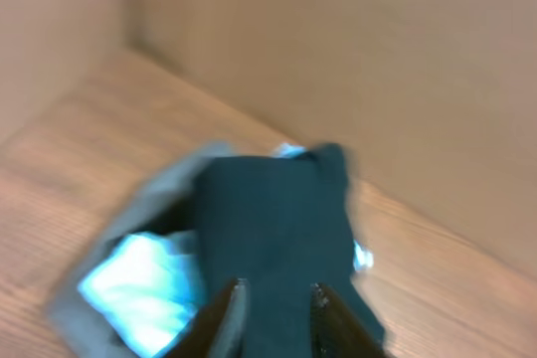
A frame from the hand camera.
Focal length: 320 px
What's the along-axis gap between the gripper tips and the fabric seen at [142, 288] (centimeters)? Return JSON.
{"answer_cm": 14.0}
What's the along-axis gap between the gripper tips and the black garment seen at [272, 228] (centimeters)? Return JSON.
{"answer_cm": 17.6}
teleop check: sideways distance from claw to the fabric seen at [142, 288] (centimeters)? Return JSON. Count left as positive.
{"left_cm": 11.9}
